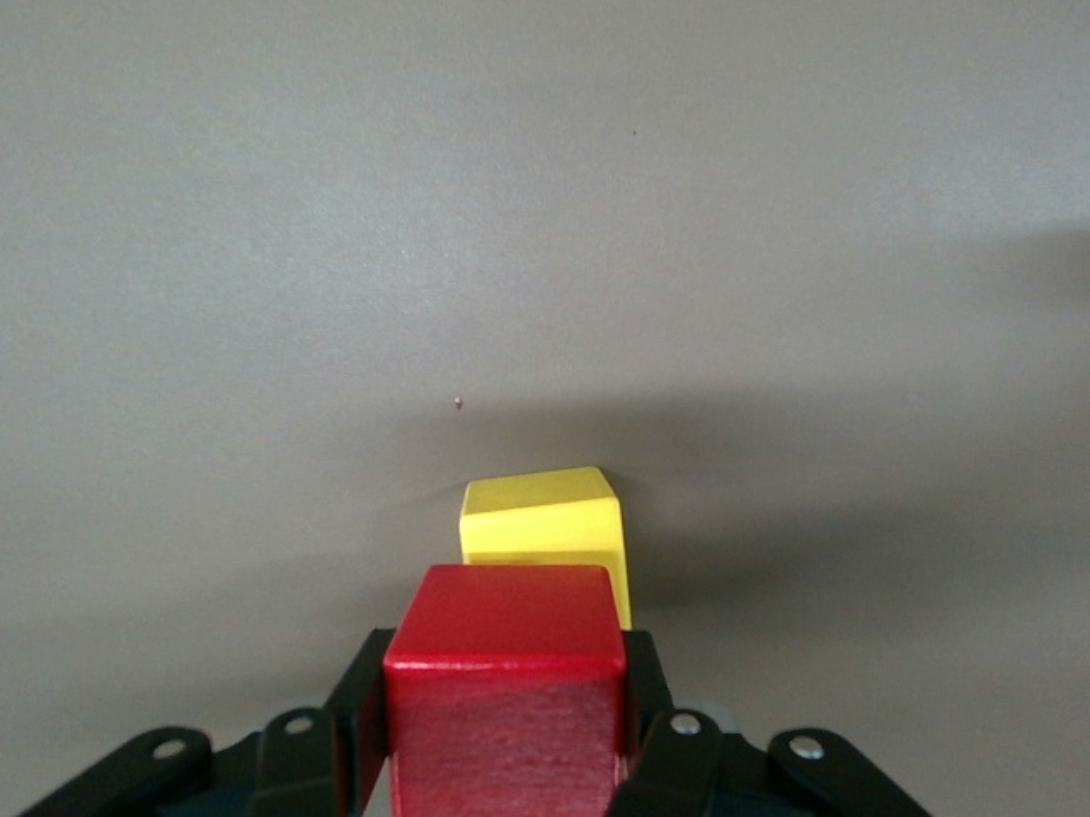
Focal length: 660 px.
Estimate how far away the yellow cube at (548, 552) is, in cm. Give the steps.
Actual size ≈ 4.6 cm
Endpoints: (464, 560), (625, 546)
Size in the image = √((625 - 464)² + (560 - 546)²) = 162 px
Depth = focal length · actual size / size in the image = 660 · 4.6 / 162 = 18.7 cm
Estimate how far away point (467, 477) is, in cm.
23.7
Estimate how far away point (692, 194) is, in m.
0.23
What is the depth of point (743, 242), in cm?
23.1
